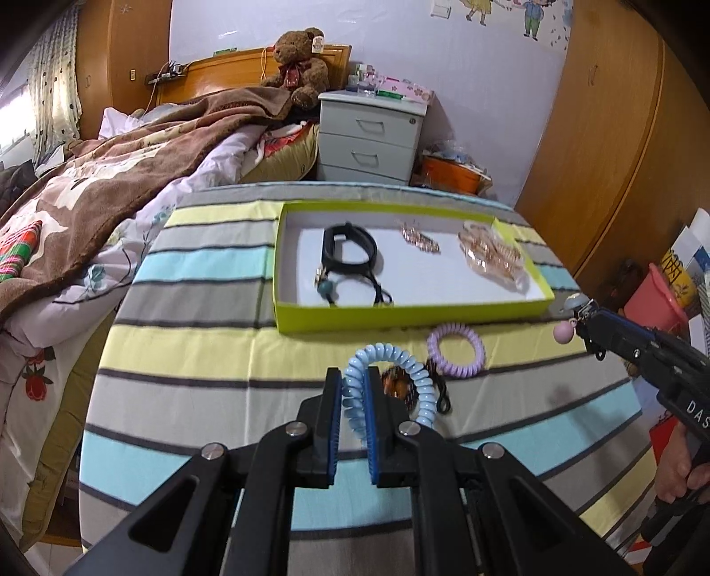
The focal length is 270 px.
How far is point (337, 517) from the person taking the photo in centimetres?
12.6

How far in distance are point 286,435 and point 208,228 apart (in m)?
0.29

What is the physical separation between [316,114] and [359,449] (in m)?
1.17

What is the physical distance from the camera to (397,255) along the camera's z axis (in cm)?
28.4

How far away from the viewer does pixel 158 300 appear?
21.1 centimetres

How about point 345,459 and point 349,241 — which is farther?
point 349,241

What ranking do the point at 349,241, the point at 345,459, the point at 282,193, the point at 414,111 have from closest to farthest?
1. the point at 345,459
2. the point at 349,241
3. the point at 282,193
4. the point at 414,111

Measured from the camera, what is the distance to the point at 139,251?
1.238 feet

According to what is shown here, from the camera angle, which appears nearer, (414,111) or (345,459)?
(345,459)

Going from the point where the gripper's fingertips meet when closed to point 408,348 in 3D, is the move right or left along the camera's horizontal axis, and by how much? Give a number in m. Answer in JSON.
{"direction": "right", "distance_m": 0.046}

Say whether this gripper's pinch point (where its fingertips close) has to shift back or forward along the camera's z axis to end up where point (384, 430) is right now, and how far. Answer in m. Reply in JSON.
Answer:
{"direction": "back", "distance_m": 0.052}

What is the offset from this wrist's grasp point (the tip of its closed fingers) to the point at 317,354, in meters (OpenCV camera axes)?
(-0.025, 0.002, 0.069)

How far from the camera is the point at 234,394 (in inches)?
6.69

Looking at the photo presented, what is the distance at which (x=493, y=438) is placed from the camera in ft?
0.55

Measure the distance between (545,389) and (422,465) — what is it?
0.21 meters

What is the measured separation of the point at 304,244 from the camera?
10.98 inches

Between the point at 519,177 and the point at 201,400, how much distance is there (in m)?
1.63

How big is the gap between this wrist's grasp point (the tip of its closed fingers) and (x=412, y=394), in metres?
0.07

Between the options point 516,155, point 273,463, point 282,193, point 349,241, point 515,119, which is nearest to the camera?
point 273,463

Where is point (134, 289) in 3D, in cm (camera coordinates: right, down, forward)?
(-22.2, -1.6, 21.4)

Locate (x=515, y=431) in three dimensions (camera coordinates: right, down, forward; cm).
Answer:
(13.0, 10.0, 17.0)

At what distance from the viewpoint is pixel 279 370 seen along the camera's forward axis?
187 mm

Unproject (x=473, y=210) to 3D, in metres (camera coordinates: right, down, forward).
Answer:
(0.200, -0.154, 0.396)

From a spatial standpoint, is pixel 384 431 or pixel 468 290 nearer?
pixel 384 431

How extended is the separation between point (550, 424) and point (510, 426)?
0.155 ft

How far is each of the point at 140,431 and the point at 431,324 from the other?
0.810 ft

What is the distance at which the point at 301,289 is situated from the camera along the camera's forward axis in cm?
23.6
